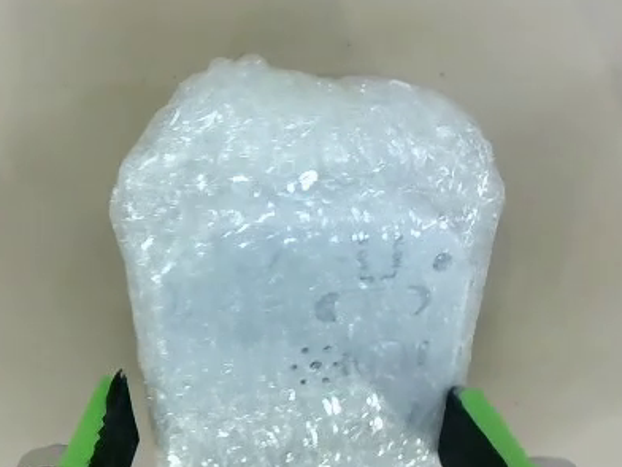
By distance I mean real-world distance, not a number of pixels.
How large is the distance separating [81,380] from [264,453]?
8.3 centimetres

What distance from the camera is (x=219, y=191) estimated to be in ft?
0.36

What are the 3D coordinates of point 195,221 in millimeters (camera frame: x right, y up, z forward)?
(-23, 2, 113)

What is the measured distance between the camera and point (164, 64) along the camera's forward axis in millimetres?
150

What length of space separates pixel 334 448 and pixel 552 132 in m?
0.12

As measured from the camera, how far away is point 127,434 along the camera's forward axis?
13.7 centimetres

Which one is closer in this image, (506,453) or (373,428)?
(506,453)

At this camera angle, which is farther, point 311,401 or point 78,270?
point 78,270

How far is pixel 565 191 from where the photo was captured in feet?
0.58

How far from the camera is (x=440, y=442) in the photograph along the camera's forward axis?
14.1 centimetres

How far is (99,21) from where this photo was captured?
143mm

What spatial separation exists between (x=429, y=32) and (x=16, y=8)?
0.12 meters

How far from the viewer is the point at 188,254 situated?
0.376 feet

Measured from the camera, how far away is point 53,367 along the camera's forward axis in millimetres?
181

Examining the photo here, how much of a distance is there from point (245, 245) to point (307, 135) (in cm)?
2.5

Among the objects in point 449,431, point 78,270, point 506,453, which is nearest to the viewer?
point 506,453

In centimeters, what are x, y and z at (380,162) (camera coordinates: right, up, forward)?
(1.4, 1.4, 11.6)

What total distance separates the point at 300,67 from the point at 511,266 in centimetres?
9.5

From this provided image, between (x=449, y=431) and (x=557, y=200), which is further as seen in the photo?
(x=557, y=200)

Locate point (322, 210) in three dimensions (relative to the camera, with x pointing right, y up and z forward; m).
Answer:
(0.002, 0.005, 0.114)

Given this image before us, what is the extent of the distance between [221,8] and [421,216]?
0.08m

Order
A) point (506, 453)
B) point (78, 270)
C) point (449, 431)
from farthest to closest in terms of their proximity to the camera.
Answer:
point (78, 270) → point (449, 431) → point (506, 453)

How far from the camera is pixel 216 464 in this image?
13.5cm
